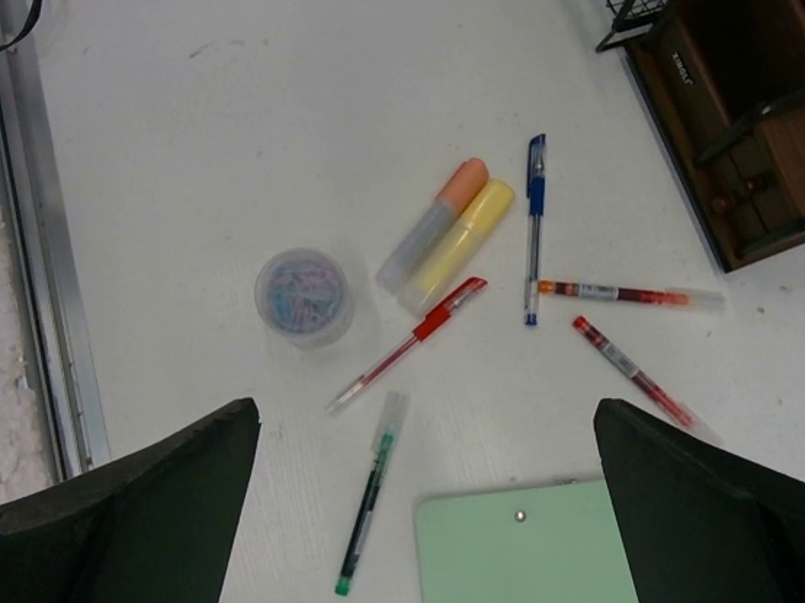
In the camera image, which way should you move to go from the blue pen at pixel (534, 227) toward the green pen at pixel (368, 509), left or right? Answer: left
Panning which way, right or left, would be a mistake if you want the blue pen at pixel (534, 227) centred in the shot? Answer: left
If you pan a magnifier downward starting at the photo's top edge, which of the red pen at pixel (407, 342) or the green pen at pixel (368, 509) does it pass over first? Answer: the red pen
